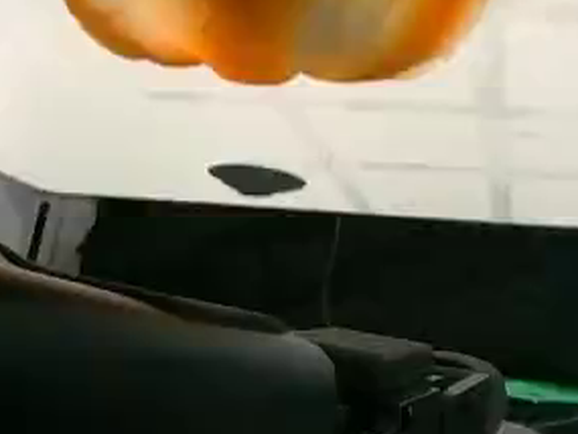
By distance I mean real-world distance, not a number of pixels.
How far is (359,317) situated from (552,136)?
460 mm

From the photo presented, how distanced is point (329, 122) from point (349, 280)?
43.7 cm

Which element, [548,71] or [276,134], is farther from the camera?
[276,134]

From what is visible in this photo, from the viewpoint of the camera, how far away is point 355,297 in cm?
77.5

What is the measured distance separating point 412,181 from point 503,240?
0.344m

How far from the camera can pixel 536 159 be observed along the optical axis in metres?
0.367

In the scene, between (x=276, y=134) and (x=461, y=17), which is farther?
(x=276, y=134)

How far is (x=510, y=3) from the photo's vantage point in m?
0.223

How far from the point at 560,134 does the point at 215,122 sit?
0.160 m

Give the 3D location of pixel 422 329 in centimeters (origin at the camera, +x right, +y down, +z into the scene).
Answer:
(12.7, 10.5, 75.1)

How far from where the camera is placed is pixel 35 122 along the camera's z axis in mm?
434

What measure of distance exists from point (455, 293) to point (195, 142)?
0.401 m

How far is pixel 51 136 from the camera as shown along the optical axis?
1.503 ft

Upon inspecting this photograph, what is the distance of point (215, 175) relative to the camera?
49.2 centimetres

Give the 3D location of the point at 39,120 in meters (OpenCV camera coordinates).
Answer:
(-0.131, -0.052, 0.429)

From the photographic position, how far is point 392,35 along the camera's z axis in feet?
0.539

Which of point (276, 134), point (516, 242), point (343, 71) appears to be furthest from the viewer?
point (516, 242)

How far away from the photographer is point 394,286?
2.521ft

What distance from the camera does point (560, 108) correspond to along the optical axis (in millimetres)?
298

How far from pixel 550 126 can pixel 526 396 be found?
0.512 metres

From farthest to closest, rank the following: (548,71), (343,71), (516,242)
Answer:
(516,242), (548,71), (343,71)

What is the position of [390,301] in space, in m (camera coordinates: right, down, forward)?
(0.098, 0.080, 0.766)

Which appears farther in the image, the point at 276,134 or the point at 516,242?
the point at 516,242
